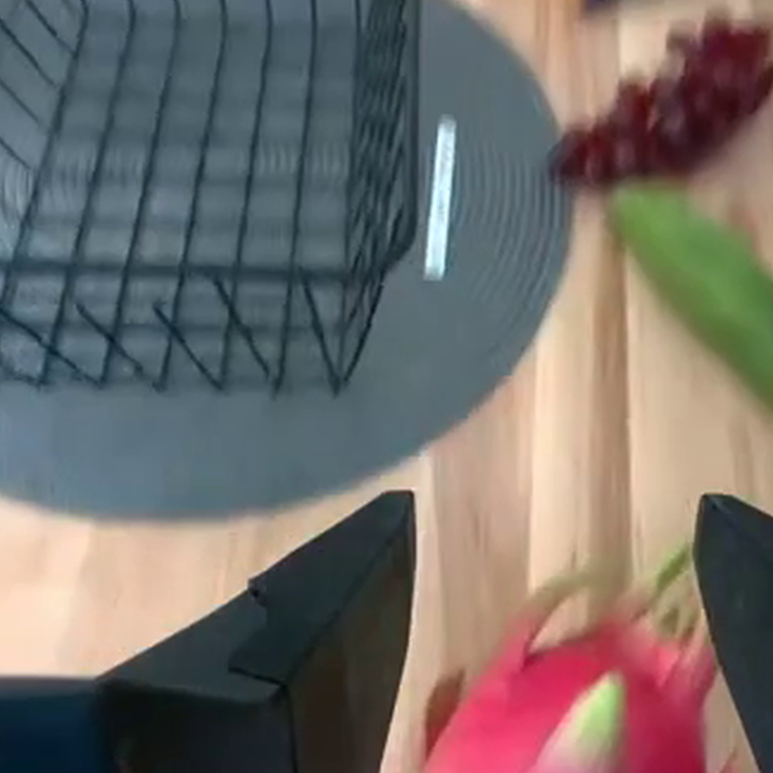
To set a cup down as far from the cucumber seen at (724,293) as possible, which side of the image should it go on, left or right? left
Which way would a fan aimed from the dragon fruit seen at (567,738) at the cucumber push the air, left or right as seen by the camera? right
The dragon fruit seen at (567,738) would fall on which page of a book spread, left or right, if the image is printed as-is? right
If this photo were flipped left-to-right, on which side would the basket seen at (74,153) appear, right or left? right
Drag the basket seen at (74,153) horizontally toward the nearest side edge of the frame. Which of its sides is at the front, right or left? left
